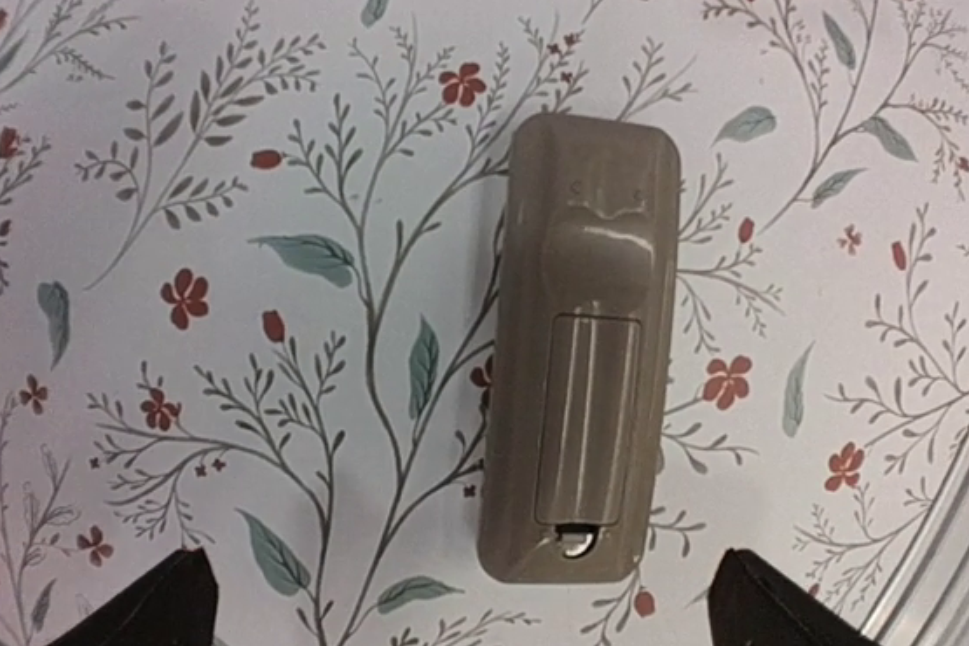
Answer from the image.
Locate a remote and estimate the distance from the camera (centimetres).

(x=585, y=350), 14.8 centimetres

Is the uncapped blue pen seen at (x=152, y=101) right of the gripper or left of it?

This image doesn't seem to have an uncapped blue pen in it.

Where in the image do you see a small metallic glint, and how far from the camera (in centimetres)?

(x=573, y=536), 14.8 centimetres

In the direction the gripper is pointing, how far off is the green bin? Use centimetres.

No green bin in view, so I can't say.

